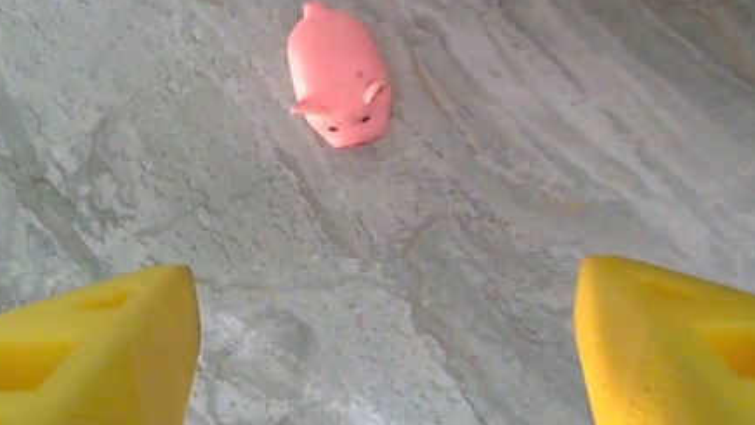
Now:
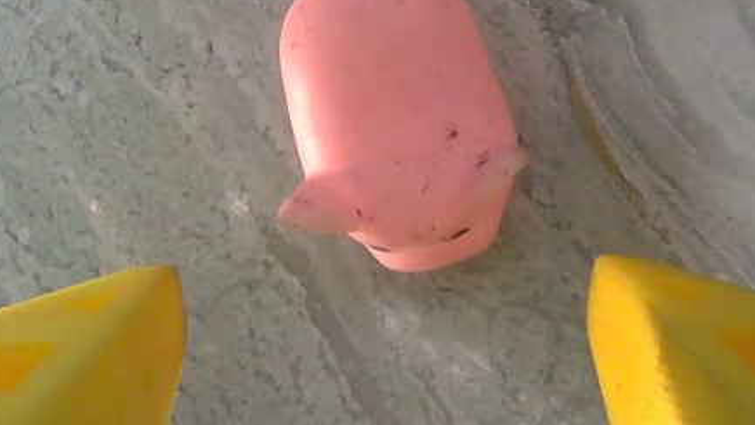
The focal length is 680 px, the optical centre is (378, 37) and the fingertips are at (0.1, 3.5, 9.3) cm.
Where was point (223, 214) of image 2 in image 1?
[256, 144]
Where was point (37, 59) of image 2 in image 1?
[160, 74]
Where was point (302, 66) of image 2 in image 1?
[298, 54]
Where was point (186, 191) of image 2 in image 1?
[237, 134]
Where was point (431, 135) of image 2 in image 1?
[352, 75]
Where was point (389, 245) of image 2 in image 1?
[336, 124]
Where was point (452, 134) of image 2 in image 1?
[360, 75]
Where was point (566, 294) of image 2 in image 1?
[421, 166]
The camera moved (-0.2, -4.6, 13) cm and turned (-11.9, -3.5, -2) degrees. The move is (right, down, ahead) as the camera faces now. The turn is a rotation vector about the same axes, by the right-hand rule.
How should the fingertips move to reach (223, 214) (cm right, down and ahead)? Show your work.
Same point in image 1: (256, 144)
Lens distortion: small
Corrected for the turn = (256, 144) rotated by (11.9, 3.5, 2) degrees = (298, -2)
Parallax in y = -2 - 214 = -216 px
Pixels from centre = -2 - 37 = -39 px
Depth = (focal length * move down - pixels from centre * move ahead) / parallax = (680 * (-4.6) - (-39) * 13) / (-216) = (-3128 - (-507)) / (-216) = -2621 / (-216) = 12.1 cm
Right of the camera = (x - centre x) * depth / focal length = (223 - 378) * 12.1 / 680 = -2.8 cm
Down from the camera = (y - centre y) * depth / focal length = (214 - 37) * 12.1 / 680 = 3.1 cm
From the fingertips = (right, down, depth) - fingertips = (-2.8, 3.1, 12.1) - (0.1, 3.5, 9.3) = (-2.9, -0.4, 2.8) cm
Would closing now pinch that exact spot? no
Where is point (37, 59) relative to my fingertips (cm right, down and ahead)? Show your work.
Same point in image 1: (160, 74)
Lens distortion: small
Corrected for the turn = (160, 74) rotated by (11.9, 3.5, 2) degrees = (204, -74)
Parallax in x = 204 - 37 = 167 px
Pixels from centre = 204 - 378 = -174 px
Depth = (focal length * move right - pixels from centre * move ahead) / parallax = (680 * (-0.2) - (-174) * 13) / 167 = (-136 - (-2262)) / 167 = 2126 / 167 = 12.7 cm
Right of the camera = (x - centre x) * depth / focal length = (37 - 378) * 12.7 / 680 = -6.4 cm
Down from the camera = (y - centre y) * depth / focal length = (59 - 37) * 12.7 / 680 = 0.4 cm
From the fingertips = (right, down, depth) - fingertips = (-6.4, 0.4, 12.7) - (0.1, 3.5, 9.3) = (-6.5, -3.1, 3.4) cm
Would closing now pinch that exact spot? no
